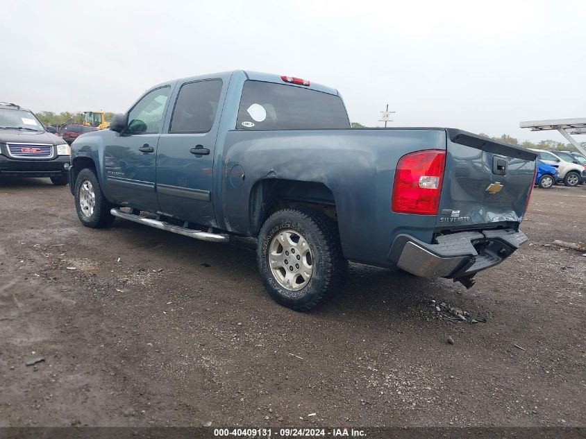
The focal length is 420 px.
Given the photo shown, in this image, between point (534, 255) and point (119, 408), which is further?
point (534, 255)

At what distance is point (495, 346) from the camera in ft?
9.97

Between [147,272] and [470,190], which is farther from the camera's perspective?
[147,272]

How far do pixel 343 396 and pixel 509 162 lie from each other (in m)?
2.16

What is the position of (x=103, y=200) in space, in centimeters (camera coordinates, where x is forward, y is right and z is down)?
(555, -250, -25)

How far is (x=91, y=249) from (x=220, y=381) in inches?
123

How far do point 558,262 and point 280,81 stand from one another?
13.4 feet

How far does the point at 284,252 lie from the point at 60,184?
8795 millimetres

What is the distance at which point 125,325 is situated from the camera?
3.00 metres

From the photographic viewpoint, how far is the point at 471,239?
2981 mm

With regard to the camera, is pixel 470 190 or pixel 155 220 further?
pixel 155 220

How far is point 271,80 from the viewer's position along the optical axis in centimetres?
424

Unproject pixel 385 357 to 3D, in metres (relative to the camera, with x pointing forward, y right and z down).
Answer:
(2.78, 0.61, 0.91)

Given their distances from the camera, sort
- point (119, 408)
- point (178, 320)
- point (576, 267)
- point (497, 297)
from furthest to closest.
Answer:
point (576, 267) → point (497, 297) → point (178, 320) → point (119, 408)

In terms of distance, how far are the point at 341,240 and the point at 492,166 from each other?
121 centimetres

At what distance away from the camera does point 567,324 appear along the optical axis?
3.45m

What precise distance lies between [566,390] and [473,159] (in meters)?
1.53

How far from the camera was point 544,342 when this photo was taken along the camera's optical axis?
3139 mm

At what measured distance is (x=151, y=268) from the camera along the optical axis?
4.29 metres

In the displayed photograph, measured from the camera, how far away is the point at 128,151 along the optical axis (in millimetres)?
4892

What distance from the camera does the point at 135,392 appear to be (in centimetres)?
227

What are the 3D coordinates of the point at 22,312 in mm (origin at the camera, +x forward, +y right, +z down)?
(3084, -1974, 679)

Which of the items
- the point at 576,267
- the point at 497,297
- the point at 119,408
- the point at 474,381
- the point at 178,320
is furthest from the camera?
the point at 576,267
